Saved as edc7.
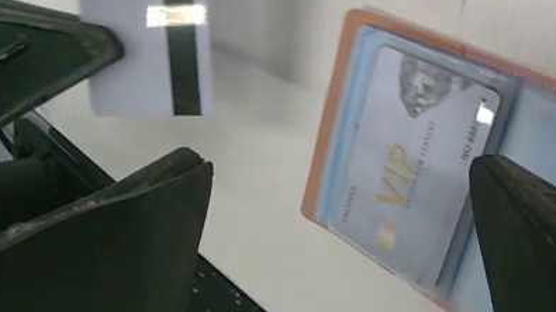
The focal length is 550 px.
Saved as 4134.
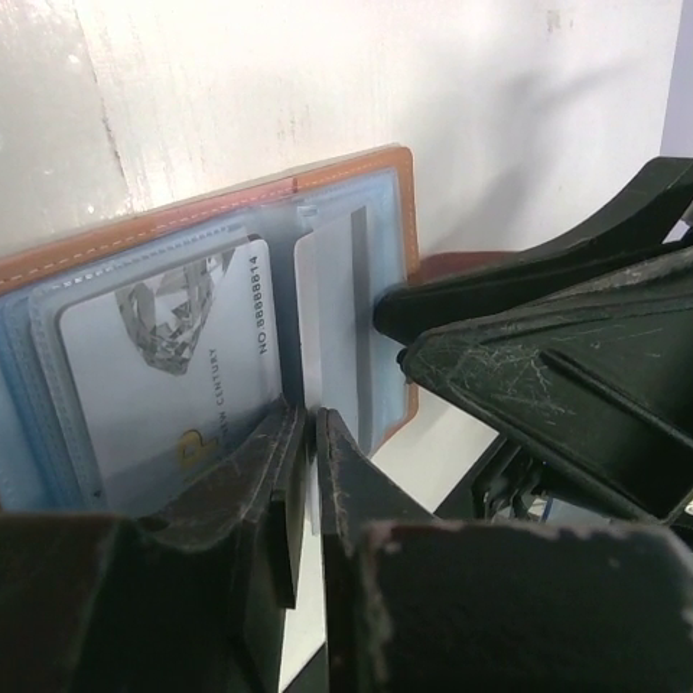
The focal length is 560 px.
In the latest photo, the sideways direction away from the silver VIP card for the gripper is right.
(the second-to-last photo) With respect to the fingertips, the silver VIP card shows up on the right side of the frame.
